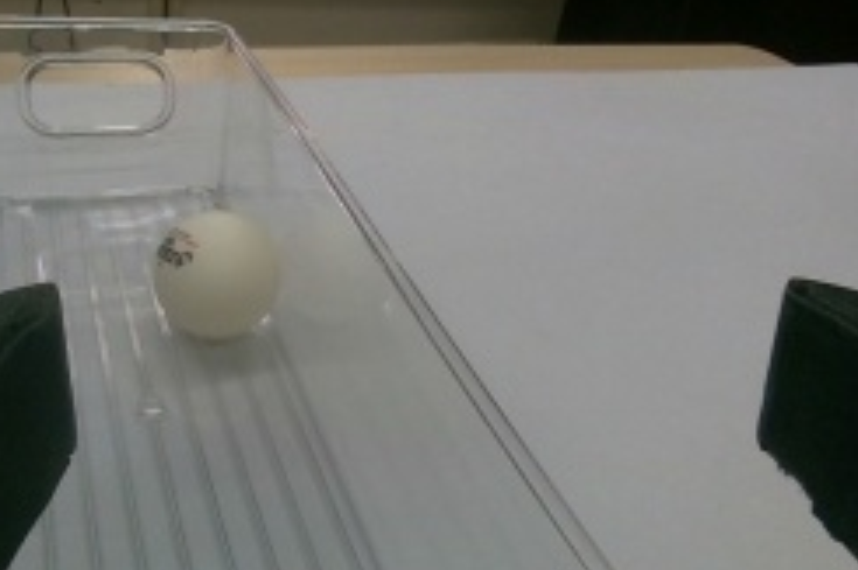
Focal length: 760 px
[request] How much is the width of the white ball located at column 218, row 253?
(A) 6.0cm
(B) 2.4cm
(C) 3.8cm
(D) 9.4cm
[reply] C
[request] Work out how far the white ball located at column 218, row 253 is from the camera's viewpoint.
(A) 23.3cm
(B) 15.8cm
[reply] A
